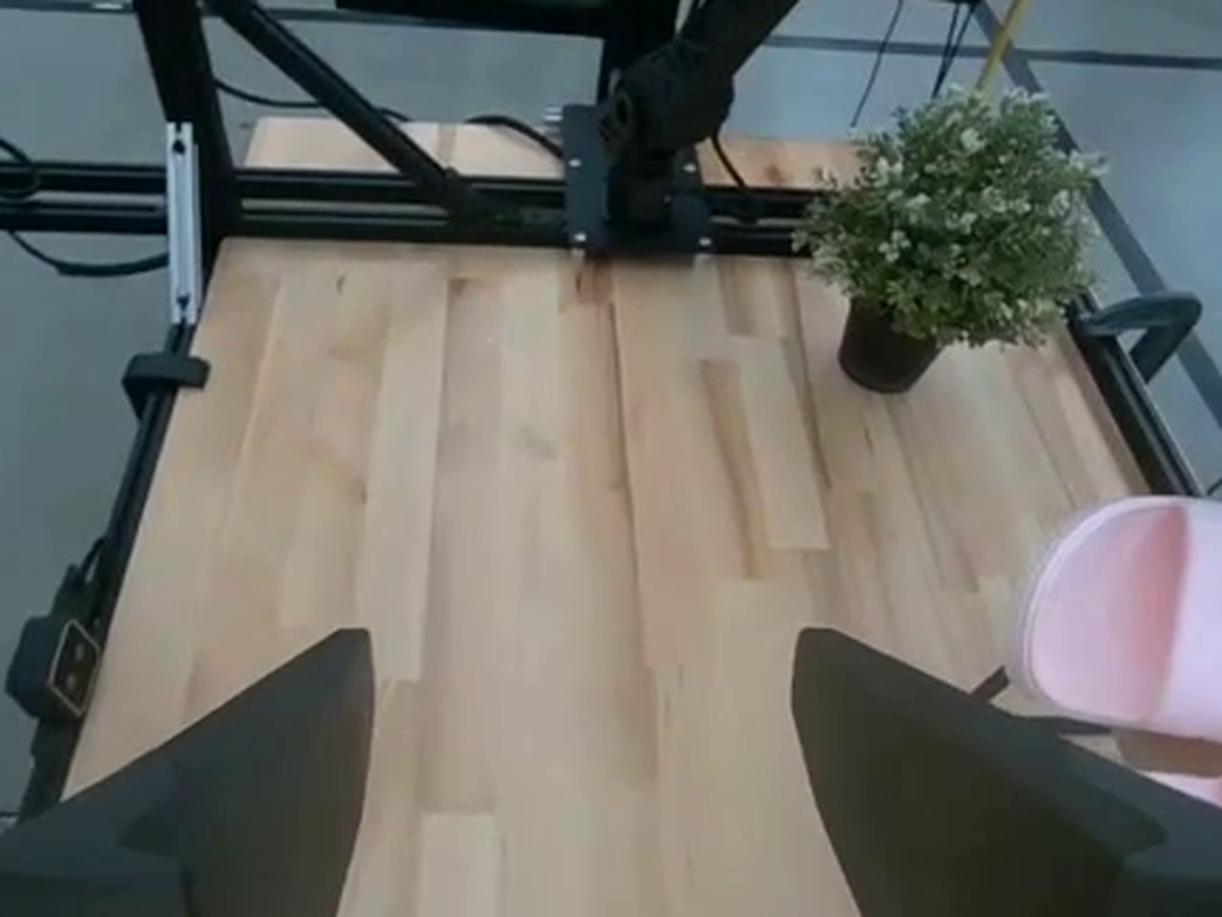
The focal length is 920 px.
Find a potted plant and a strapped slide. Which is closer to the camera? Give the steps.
Potted plant: pixel (949, 236), depth ≈ 56.4 cm
Strapped slide: pixel (1217, 618), depth ≈ 37.3 cm
Depths: 37.3 < 56.4
Answer: strapped slide
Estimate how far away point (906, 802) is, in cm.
8.3
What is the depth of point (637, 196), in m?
0.78
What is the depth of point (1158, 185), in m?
2.38
